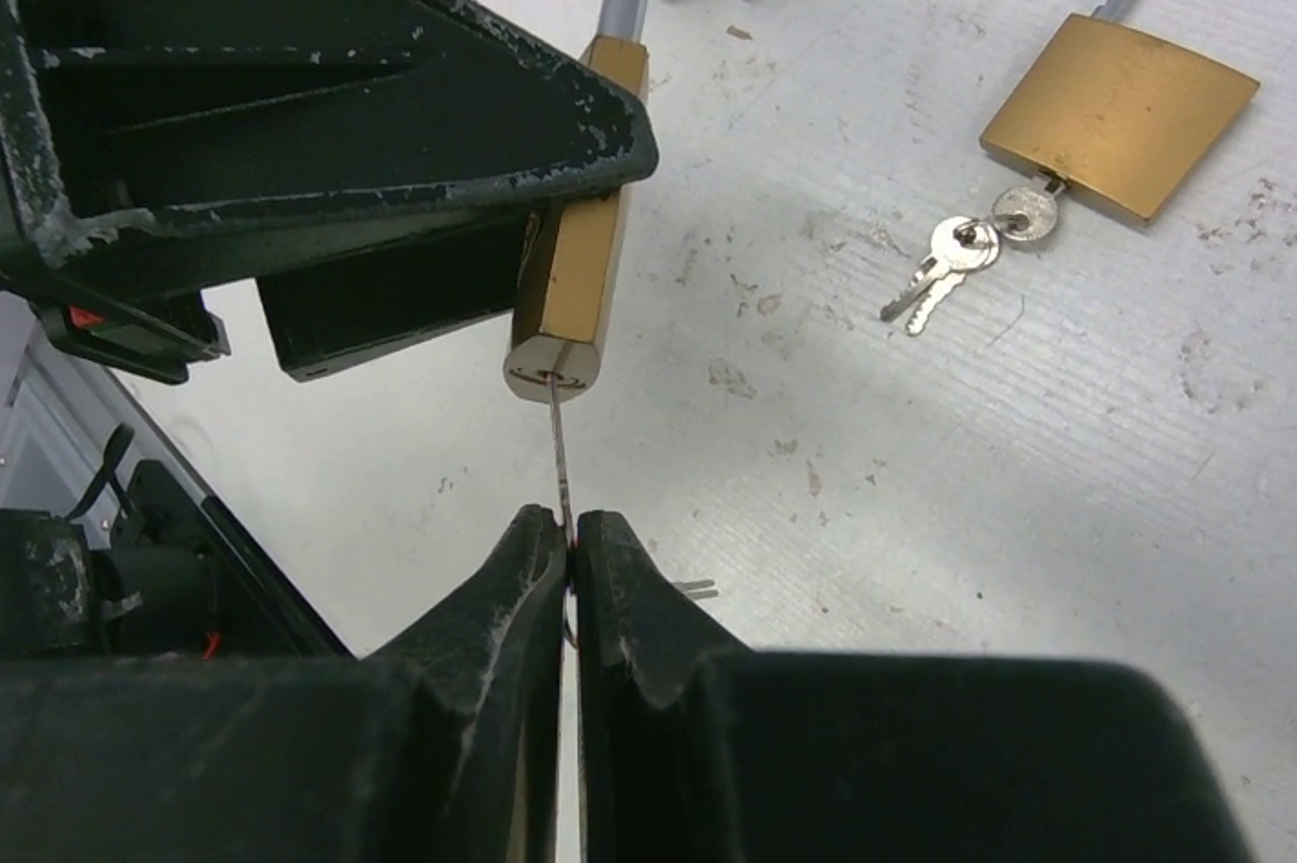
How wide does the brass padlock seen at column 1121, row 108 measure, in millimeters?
55 millimeters.
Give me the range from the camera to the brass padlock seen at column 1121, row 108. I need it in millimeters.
233 millimeters.
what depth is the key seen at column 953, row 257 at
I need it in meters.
0.269 meters.
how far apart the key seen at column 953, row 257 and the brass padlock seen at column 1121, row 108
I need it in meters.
0.062 meters.
